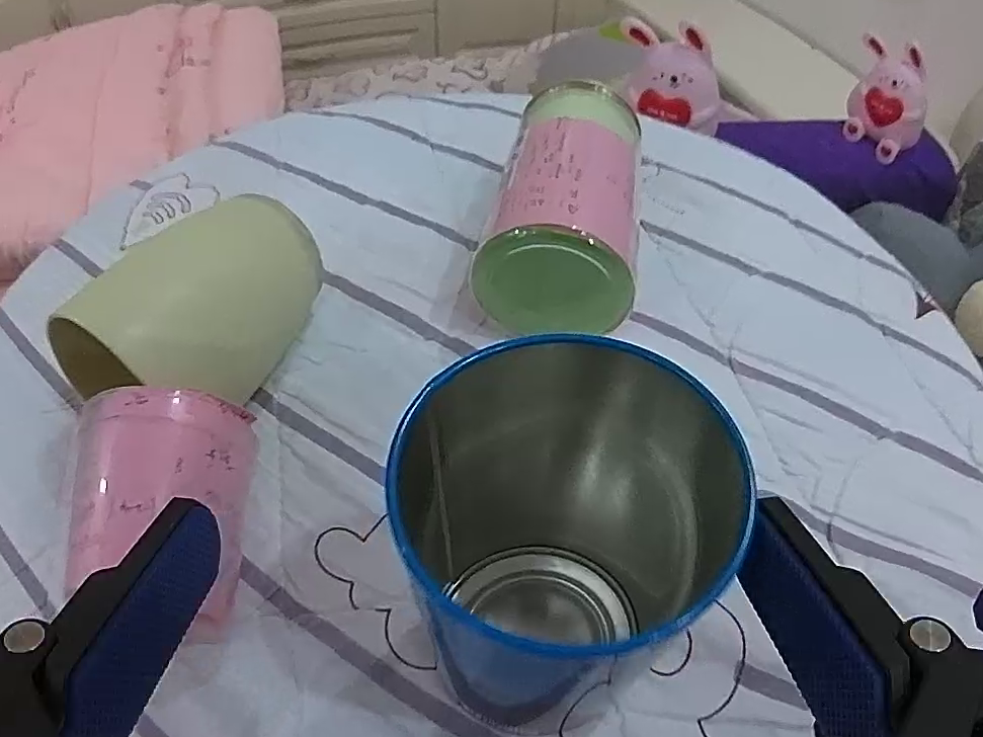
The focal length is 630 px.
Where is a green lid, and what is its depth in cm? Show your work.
Pixel: (539, 276)
Edge pixels: (471, 279), (633, 279)
Span in the image = 633 − 471 = 162 px
Physical span ≈ 6.5 cm
Distance from the camera = focal length × physical span ÷ span in the image = 630 × 6.5 ÷ 162 = 25.3 cm
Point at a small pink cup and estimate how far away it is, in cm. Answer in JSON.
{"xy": [145, 445], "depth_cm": 16.3}
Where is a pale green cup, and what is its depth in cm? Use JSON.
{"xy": [201, 304], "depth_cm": 20.7}
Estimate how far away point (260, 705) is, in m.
0.162
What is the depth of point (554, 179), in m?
0.248
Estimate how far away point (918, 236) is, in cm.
61.6
